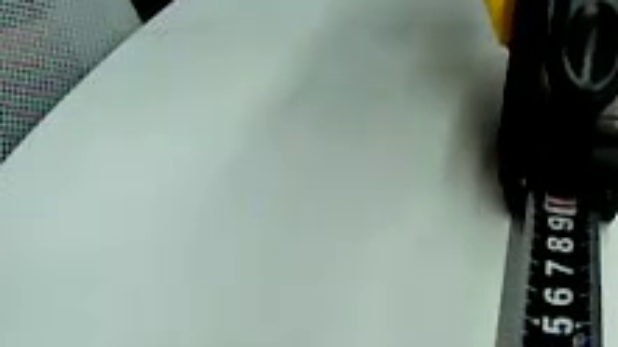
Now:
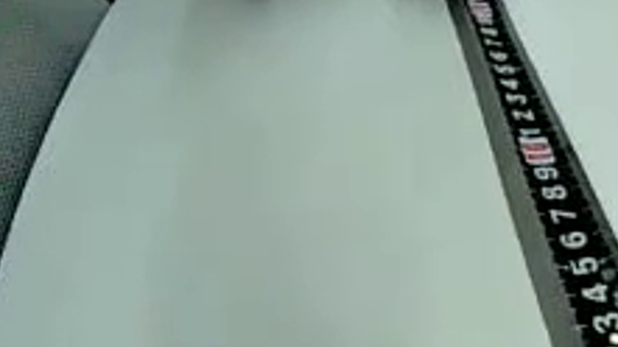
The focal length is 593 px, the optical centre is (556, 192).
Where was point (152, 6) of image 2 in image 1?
[165, 56]
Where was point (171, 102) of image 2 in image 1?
[100, 232]
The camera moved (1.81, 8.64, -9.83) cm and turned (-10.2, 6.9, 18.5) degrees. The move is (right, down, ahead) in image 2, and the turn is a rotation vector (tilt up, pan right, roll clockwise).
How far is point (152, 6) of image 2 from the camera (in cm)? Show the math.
In image 1: (165, 56)
Lens distortion: too large to triangulate
Estimated depth ~ 32.1 cm
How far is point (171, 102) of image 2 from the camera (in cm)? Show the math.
In image 1: (100, 232)
Lens distortion: too large to triangulate
Estimated depth ~ 25.0 cm
